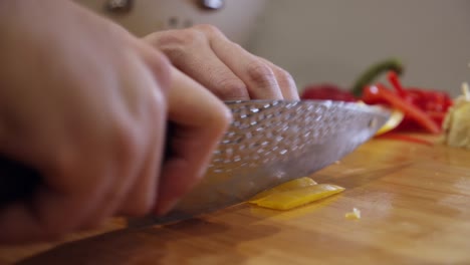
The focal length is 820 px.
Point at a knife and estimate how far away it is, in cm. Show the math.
Pixel: (273, 151)
Edges: (129, 221), (382, 108)
Size in pixels = sqrt((382 - 129)^2 + (221 - 108)^2) = 277 px
True size: about 16.8 cm
Depth = focal length * true size / size in pixels = 820 * 16.8 / 277 = 49.7 cm
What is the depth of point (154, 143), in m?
0.344
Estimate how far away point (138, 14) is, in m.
0.754
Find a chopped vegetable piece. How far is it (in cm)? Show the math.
Pixel: (298, 196)
Edges: (253, 203), (343, 188)
Size in pixels = sqrt((343 - 253)^2 + (203 - 188)^2) = 91 px
True size: about 5.6 cm
Depth = focal length * true size / size in pixels = 820 * 5.6 / 91 = 50.5 cm
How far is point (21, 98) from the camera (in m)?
0.321
